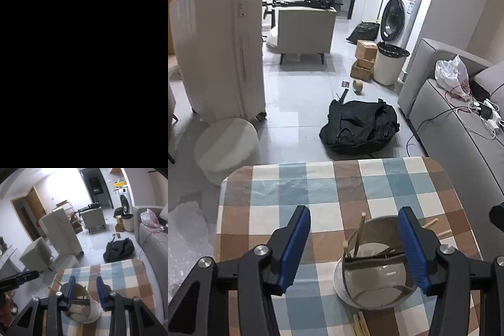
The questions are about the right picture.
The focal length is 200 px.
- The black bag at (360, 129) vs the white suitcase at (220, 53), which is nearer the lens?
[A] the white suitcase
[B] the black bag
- A
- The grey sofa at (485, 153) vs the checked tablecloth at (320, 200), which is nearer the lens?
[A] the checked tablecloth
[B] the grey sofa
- A
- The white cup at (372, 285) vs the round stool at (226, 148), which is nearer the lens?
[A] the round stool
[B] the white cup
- B
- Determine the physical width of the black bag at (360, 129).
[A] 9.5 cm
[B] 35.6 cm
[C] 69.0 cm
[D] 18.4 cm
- B
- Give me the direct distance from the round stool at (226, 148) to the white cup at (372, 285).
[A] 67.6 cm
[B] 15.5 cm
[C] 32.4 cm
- A
